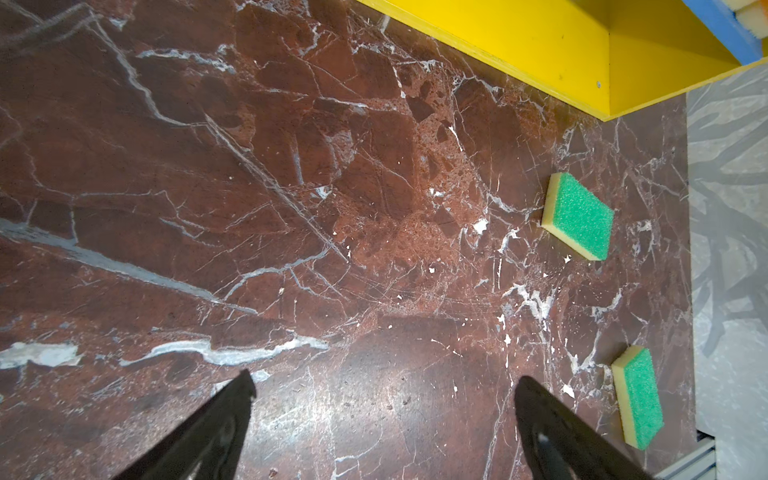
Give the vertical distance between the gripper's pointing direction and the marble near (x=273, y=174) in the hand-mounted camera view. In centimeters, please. up: 3.7
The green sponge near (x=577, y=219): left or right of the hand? right
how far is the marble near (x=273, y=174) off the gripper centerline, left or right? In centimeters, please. left: 8.1
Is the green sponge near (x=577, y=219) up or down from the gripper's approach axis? down
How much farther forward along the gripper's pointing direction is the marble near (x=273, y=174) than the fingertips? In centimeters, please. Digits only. 13.8
